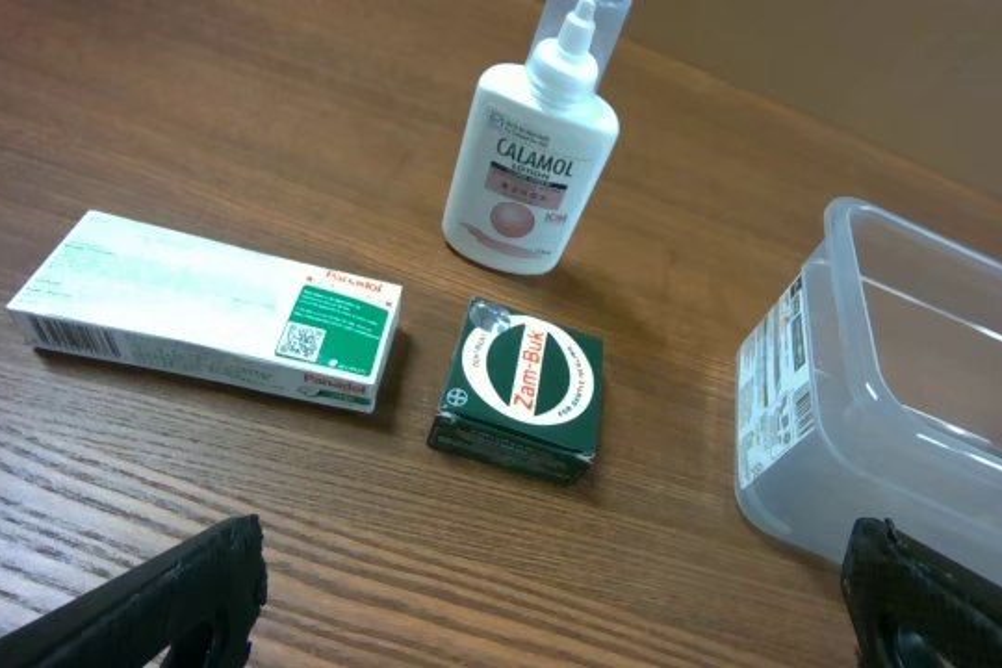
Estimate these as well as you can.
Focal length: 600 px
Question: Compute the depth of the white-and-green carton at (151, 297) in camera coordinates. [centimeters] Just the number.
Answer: 20.8

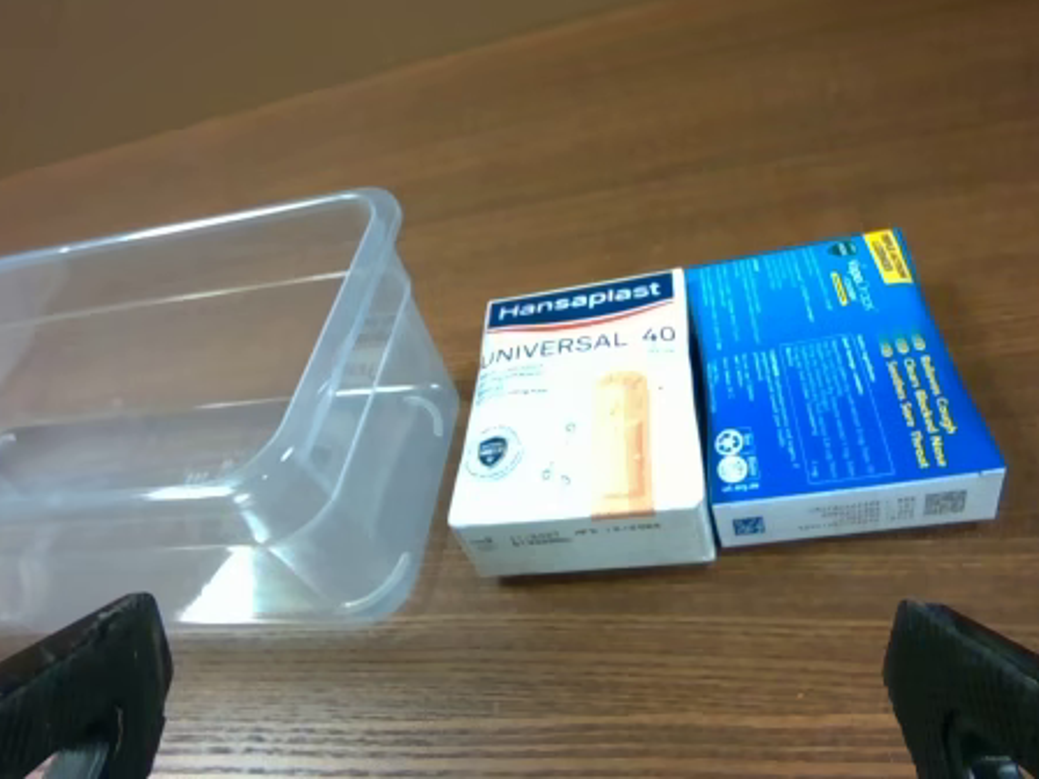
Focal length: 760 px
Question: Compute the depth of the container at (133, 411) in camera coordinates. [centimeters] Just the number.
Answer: 38.3

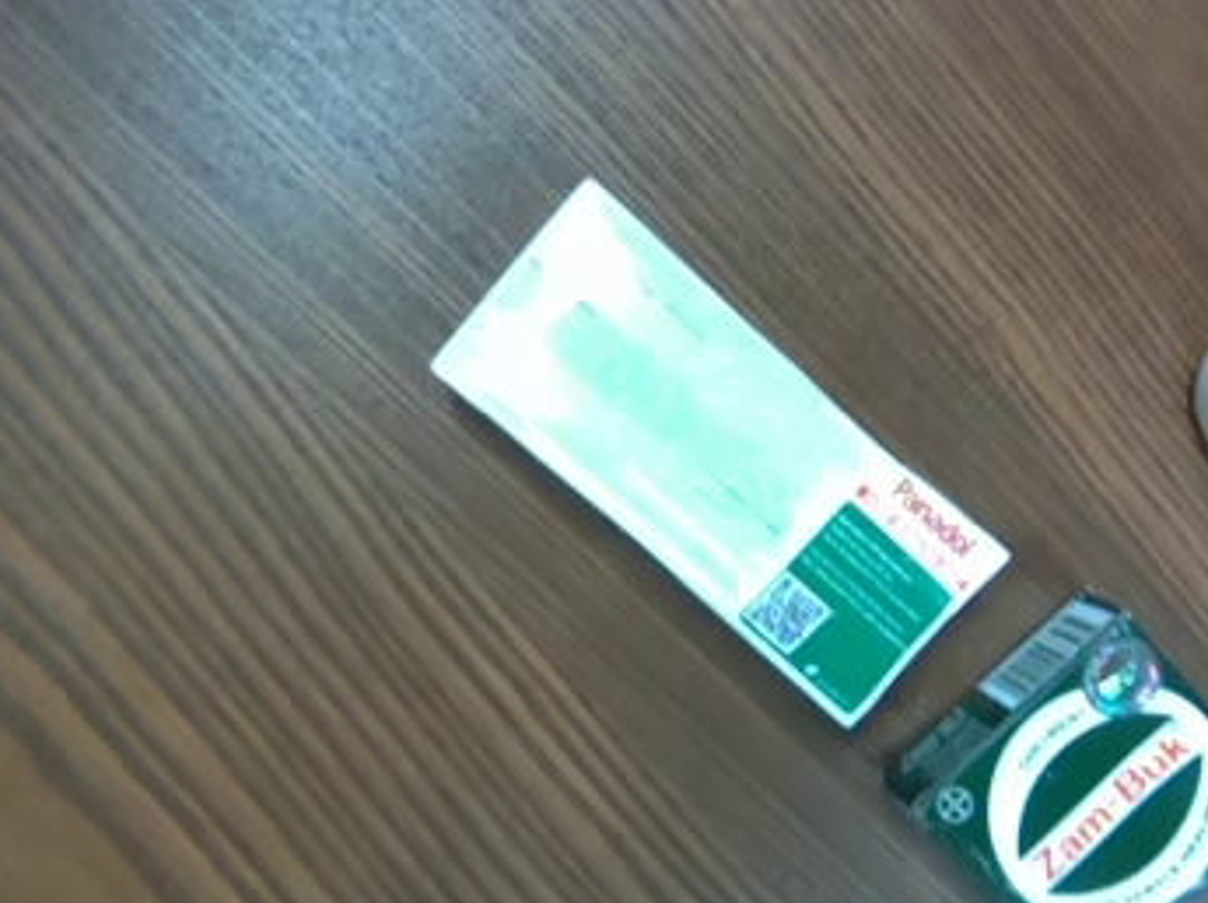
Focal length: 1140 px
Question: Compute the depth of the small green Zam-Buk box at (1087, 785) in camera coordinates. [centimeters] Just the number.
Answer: 24.9

